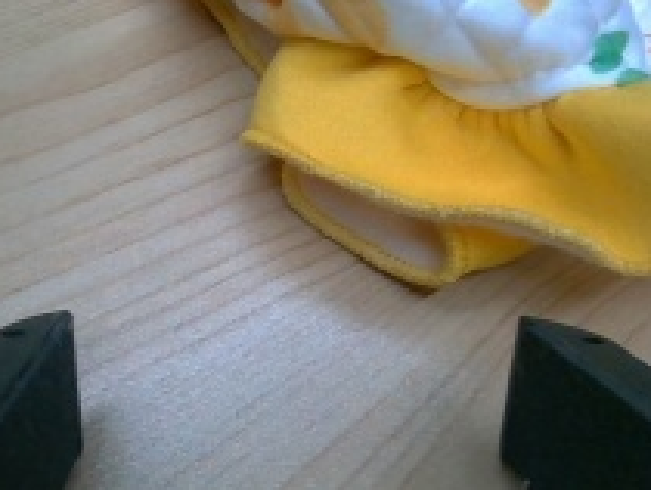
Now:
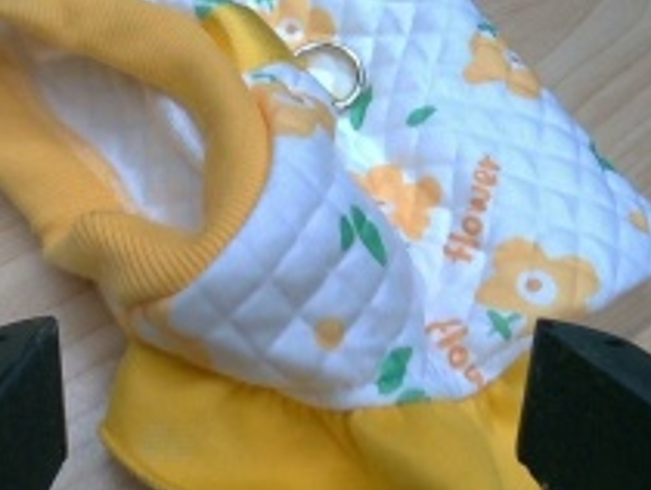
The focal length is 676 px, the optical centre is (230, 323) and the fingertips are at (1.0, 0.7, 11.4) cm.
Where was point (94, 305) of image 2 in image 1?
[223, 47]
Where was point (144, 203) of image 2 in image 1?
out of view
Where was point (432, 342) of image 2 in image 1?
[645, 46]
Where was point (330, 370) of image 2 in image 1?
[534, 38]
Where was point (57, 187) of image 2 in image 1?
out of view
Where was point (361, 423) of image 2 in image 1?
[571, 105]
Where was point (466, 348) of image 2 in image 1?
out of view
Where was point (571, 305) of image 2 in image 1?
out of view
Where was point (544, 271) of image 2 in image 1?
out of view
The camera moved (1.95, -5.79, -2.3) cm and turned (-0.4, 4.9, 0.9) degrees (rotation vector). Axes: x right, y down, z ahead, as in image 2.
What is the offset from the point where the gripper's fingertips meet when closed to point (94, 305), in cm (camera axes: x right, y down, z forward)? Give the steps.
In image 1: (223, 47)
Lens distortion: small
With the camera's turn undone = (223, 47) rotated by (0.4, -4.9, -0.9) degrees = (160, 41)
Shift in y = 41 − 305 = -264 px
Pixels from centre = 41 − 323 = -282 px
Depth = (focal length × move down − pixels from centre × move ahead) / shift = (676 × (-5.79) − (-282) × (-2.3)) / (-264) = (-3914.04 − 648.6) / (-264) = -4562.64 / (-264) = 17.3 cm
Right of the camera = (x − centre x) × depth / focal length = (94 − 230) × 17.3 / 676 = -3.5 cm
Down from the camera = (y − centre y) × depth / focal length = (305 − 323) × 17.3 / 676 = -0.5 cm
Offset = (right, down, depth) − fingertips = (-3.5, -0.5, 17.3) − (1.0, 0.7, 11.4) = (-4.5, -1.2, 5.9) cm
Between the fingers? no
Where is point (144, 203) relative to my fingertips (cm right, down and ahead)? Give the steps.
In image 1: out of view, so can't triangulate
Depth by eye ≈ 17.7 cm
Right of the camera = (x − centre x) × depth / focal length = (144 − 230) × 17.7 / 676 = -2.3 cm
Down from the camera = (y − centre y) × depth / focal length = (203 − 323) × 17.7 / 676 = -3.1 cm
Offset = (right, down, depth) − fingertips = (-2.3, -3.1, 17.7) − (1.0, 0.7, 11.4) = (-3.3, -3.8, 6.3) cm
Between the fingers? no
